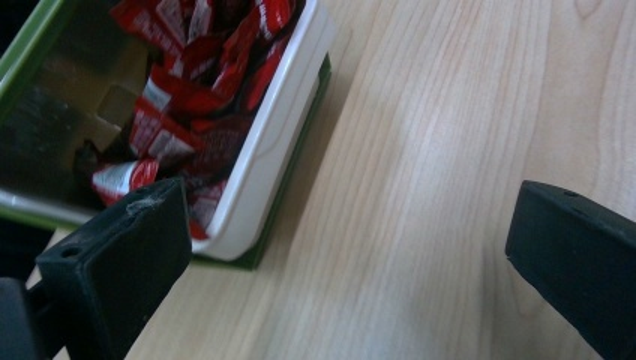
Question: Hey, which is nearer the camera, the spot at pixel (269, 167) or the spot at pixel (171, 213)?
A) the spot at pixel (171, 213)
B) the spot at pixel (269, 167)
Answer: A

Question: So how far away from us is the spot at pixel (329, 66) in this picture?
A) 0.115 metres
B) 0.213 metres
Answer: B

Question: How far is the spot at pixel (374, 117) from where the picture was taken?
A) 0.385 metres
B) 0.183 metres
Answer: B

Question: Camera-to-spot at pixel (152, 254) range?
A) 0.070 metres
B) 0.235 metres
C) 0.039 metres
D) 0.129 metres
Answer: A

